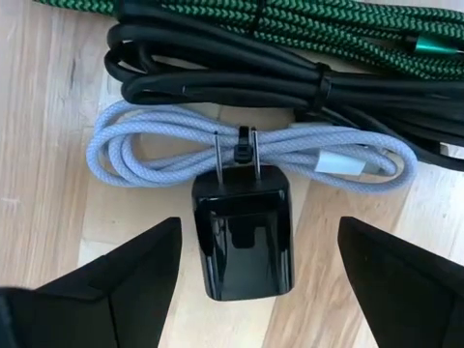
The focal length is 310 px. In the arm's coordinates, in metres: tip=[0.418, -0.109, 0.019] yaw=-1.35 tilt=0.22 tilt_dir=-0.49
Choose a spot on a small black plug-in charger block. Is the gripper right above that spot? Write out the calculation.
Small black plug-in charger block: pixel (241, 235)
Where the gripper would land: (263, 231)
Error right in the image ≈ -0.010 m
Error up in the image ≈ 0.003 m
Image right, in the arm's axes = (cos(yaw), sin(yaw)) = (cos(-1.35), sin(-1.35)) = (0.219, -0.976)
Image up, in the arm's axes = (-sin(yaw), cos(yaw)) = (0.976, 0.219)
Move = error right * image right + error up * image up = -0.010 * (0.219, -0.976) + 0.003 * (0.976, 0.219) = (0.001, 0.010) m
New position = tip + move = (0.418, -0.109) + (0.001, 0.010) = (0.419, -0.099) m
Length of the move = sqrt(0.001^2 + 0.010^2) = 0.010 m
Lined up (within 0.02 m)? 0.010 < 0.02, so yes
